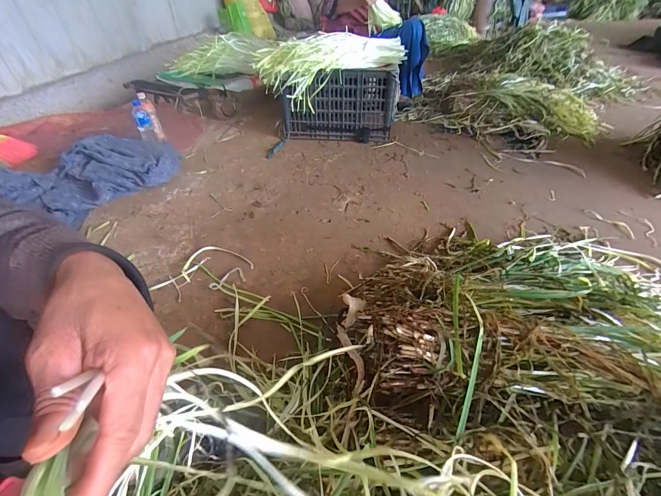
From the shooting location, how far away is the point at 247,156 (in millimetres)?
1360

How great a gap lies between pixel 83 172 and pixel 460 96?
5.651 feet

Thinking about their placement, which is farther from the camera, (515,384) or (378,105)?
(378,105)

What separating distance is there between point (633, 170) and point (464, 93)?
0.82 meters

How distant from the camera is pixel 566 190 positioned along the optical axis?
44.03 inches

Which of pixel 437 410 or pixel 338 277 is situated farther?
pixel 338 277

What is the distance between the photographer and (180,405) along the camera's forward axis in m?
0.43

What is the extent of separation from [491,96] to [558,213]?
0.85m

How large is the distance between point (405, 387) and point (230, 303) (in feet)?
1.50

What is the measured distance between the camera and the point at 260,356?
64.7 cm

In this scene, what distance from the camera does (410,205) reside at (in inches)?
41.39

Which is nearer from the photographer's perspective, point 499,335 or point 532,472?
point 532,472

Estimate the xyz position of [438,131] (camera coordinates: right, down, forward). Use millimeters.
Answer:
(527, -568, 1543)

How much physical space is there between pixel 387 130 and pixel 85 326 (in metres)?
1.43

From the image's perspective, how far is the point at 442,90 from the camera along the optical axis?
1949mm

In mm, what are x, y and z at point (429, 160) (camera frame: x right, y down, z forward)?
(410, -363, 1309)

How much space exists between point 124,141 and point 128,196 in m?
0.30

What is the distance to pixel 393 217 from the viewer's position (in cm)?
100.4

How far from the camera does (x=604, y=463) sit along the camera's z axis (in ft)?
1.27

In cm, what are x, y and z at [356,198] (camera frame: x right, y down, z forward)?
(8.9, -17.0, 109.1)

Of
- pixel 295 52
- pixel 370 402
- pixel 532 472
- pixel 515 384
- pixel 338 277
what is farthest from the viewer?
pixel 295 52

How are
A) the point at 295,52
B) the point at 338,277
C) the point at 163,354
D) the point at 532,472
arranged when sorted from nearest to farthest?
the point at 163,354 < the point at 532,472 < the point at 338,277 < the point at 295,52

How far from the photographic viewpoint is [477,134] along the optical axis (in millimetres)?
1484
